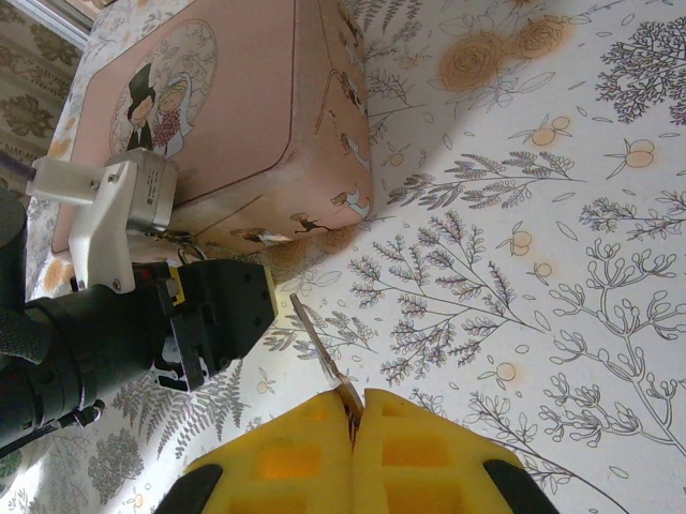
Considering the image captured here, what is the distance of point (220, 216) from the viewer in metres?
0.26

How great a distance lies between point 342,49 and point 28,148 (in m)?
0.64

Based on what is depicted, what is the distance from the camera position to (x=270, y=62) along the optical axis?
23.8 cm

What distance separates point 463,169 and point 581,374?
0.420 feet

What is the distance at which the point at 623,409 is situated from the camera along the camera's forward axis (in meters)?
0.18

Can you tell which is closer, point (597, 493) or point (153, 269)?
point (597, 493)

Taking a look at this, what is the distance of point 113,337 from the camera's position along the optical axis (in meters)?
0.20

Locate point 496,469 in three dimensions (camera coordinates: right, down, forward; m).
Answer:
(0.022, 0.032, 0.061)

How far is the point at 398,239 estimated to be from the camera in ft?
0.86

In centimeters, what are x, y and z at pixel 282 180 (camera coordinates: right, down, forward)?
(-3.3, -4.0, 22.0)

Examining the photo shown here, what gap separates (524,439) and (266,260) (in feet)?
0.67

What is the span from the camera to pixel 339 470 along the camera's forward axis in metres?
0.06

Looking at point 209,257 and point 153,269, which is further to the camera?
point 209,257

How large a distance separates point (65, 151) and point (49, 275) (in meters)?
0.19

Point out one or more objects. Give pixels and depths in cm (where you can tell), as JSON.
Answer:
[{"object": "floral tabletop", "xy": [536, 214], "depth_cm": 22.2}, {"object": "pink box", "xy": [236, 118], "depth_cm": 24.1}, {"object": "key", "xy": [322, 348]}]

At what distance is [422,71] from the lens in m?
0.29

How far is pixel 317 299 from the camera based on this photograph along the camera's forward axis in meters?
0.28

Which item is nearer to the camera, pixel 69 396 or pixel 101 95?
pixel 69 396
